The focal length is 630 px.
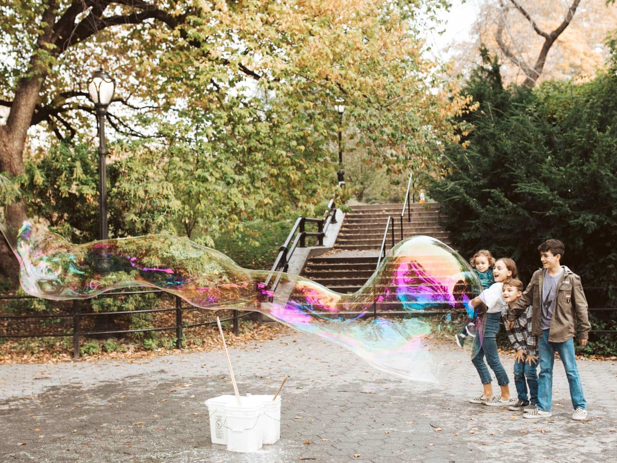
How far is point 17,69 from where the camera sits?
12977 millimetres

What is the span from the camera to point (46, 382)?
8.47m

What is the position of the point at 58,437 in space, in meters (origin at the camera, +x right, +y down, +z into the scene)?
(-2.30, 1.88, 5.80)

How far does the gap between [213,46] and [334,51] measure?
2.30 meters

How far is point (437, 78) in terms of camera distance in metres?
15.0

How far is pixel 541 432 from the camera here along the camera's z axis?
5560 mm

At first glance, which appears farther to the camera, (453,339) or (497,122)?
(497,122)

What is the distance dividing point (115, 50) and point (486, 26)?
16.3 metres

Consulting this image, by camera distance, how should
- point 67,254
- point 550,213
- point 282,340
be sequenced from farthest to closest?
point 282,340 > point 550,213 > point 67,254

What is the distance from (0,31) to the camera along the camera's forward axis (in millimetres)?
12760

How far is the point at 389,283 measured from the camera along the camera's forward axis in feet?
17.5

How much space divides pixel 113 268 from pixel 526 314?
4.06 meters

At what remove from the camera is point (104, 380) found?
857 cm

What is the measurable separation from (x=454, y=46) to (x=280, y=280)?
32.8 meters

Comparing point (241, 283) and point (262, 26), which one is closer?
point (241, 283)

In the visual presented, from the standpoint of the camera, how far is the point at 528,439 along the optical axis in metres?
5.35

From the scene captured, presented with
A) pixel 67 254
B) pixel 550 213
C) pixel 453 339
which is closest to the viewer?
pixel 453 339

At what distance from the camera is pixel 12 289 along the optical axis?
13182 millimetres

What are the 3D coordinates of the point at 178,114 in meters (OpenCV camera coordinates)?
(-2.51, -2.25, 12.20)

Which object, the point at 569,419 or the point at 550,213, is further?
the point at 550,213

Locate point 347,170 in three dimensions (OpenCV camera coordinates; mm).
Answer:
(1784, -2816, 29189)

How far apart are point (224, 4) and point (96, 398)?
7.25 metres

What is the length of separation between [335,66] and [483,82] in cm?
639
